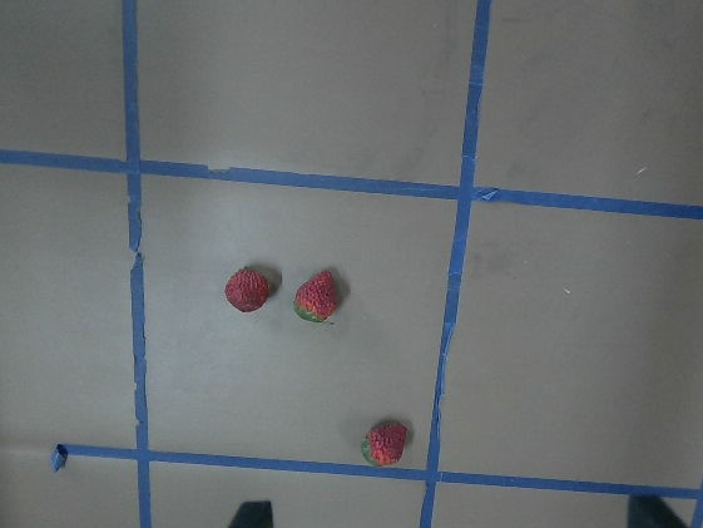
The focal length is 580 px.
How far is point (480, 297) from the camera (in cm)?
45.1
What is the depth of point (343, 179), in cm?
42.6
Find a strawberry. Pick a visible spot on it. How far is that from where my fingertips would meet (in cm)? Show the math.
Where the fingertips would meet: pixel (447, 512), depth: about 16.0 cm
Strawberry: pixel (316, 301), depth: about 42.4 cm
Ahead = object depth - fingertip depth = 42.4 - 16.0 = 26.4 cm
Right of the fingertips: about -7.5 cm
Down from the fingertips: about -5.9 cm
Straight-line distance = sqrt(ahead^2 + right^2 + down^2) = sqrt(26.4^2 + (-7.5)^2 + (-5.9)^2) = 28.1 cm
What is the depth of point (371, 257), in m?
0.442
